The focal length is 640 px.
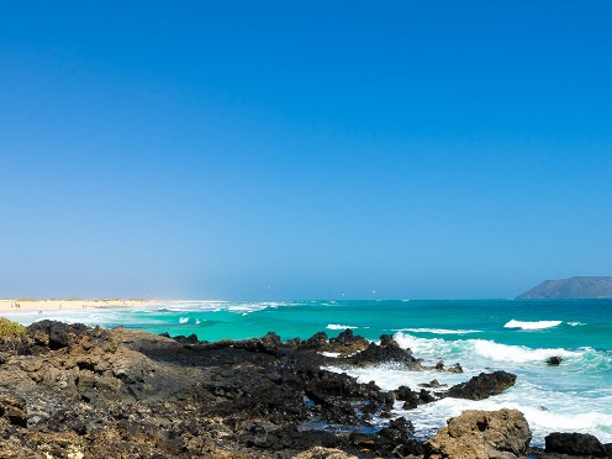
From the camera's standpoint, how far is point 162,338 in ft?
87.9

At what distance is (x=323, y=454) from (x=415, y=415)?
8.90 meters

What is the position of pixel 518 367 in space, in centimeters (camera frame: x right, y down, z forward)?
(943, 611, 2866)

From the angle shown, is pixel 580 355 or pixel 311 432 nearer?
pixel 311 432

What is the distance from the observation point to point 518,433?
1251cm

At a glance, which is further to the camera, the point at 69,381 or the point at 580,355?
the point at 580,355

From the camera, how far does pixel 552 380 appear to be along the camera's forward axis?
24461 mm

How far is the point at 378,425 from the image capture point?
15605mm

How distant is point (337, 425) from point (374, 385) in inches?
193

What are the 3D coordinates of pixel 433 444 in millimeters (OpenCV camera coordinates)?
(2187, 3697, 11031)

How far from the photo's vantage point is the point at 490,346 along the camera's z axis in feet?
116

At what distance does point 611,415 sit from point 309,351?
15.8 meters

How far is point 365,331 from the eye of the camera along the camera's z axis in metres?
53.1

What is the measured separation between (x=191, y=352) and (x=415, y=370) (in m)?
9.17

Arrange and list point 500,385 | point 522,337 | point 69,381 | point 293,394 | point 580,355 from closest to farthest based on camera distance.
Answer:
1. point 69,381
2. point 293,394
3. point 500,385
4. point 580,355
5. point 522,337

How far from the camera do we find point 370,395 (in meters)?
18.9

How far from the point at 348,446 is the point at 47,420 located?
5987mm

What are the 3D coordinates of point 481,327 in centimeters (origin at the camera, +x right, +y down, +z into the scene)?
(1616, 904, 5935)

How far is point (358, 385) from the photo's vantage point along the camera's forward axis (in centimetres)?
1961

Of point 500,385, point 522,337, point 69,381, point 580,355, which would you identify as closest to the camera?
point 69,381

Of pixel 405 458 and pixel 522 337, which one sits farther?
pixel 522 337

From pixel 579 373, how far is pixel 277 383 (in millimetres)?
14005

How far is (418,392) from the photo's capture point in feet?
65.1
